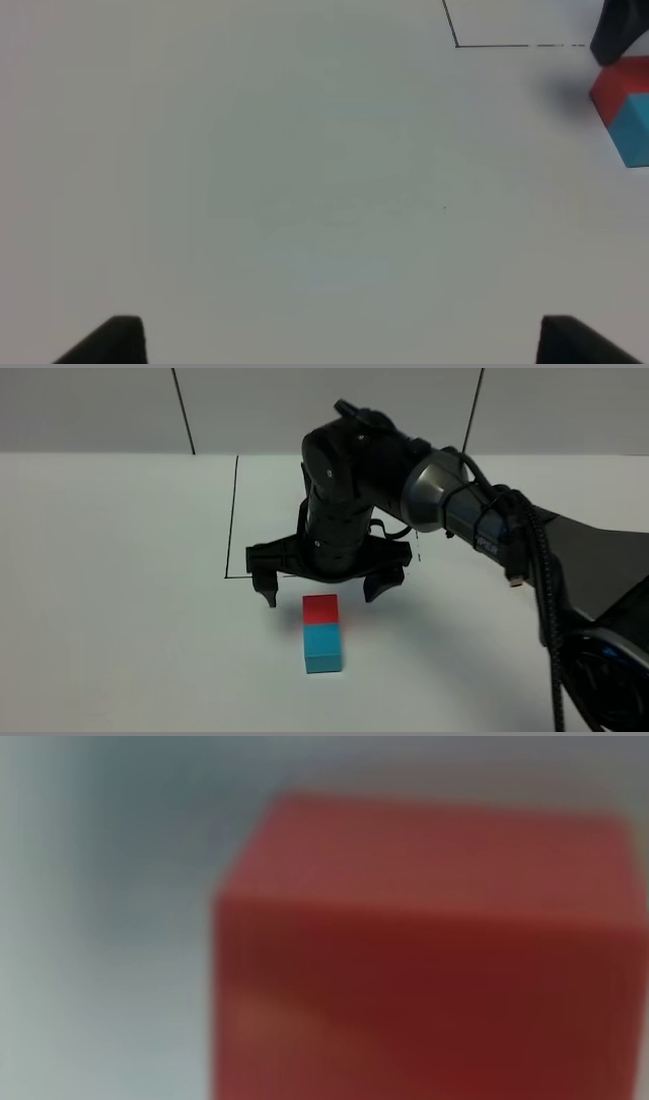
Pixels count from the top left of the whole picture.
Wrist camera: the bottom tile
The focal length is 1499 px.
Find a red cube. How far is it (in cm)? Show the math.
Position in the image: (433, 1021)
Opposite edges: (216, 1030), (634, 1063)
Size in the image = √((634 − 216)² + (1063 − 1030)²) = 419 px
Actual size ≈ 4.1 cm
Distance from the camera = focal length × actual size ÷ size in the image = 1499 × 4.1 ÷ 419 = 14.7 cm
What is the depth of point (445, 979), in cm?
14.6
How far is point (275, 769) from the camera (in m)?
0.18
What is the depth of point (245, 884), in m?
0.15
